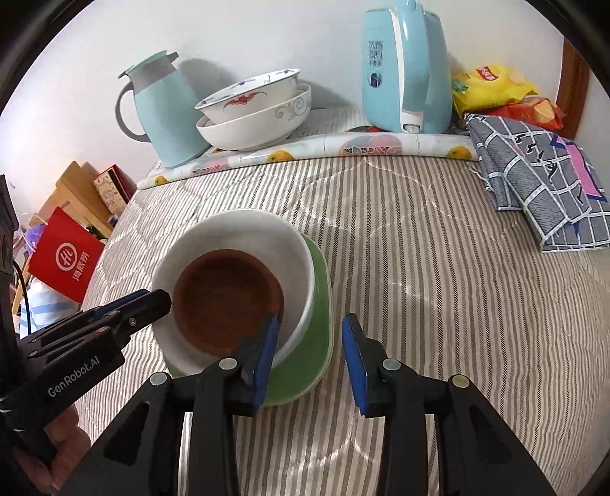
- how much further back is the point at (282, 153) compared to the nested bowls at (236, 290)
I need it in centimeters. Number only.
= 15.0
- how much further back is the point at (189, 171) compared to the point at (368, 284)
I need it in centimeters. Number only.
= 14.0
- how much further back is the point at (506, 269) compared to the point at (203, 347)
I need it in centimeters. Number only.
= 4.7
